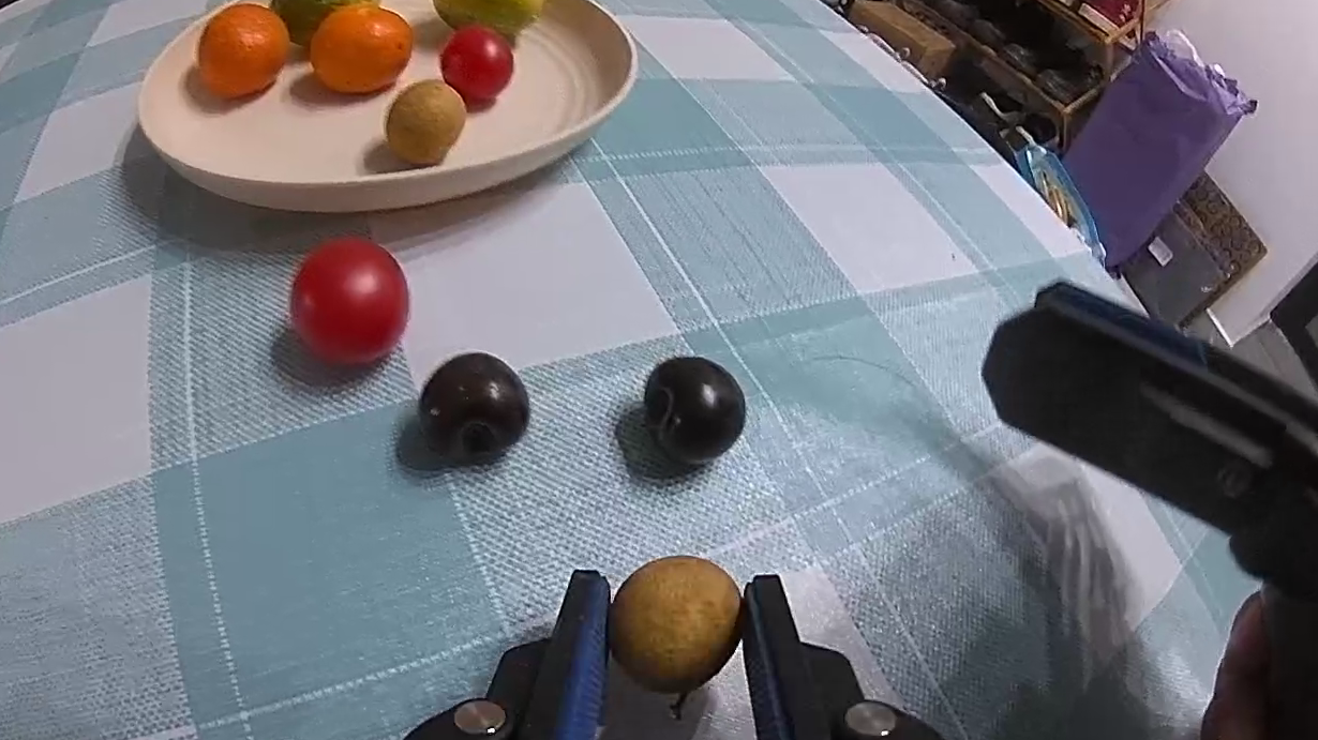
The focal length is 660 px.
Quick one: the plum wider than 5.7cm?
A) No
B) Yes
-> A
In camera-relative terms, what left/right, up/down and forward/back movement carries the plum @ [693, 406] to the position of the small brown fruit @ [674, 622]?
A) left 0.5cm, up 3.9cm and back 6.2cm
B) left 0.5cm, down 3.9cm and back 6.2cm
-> B
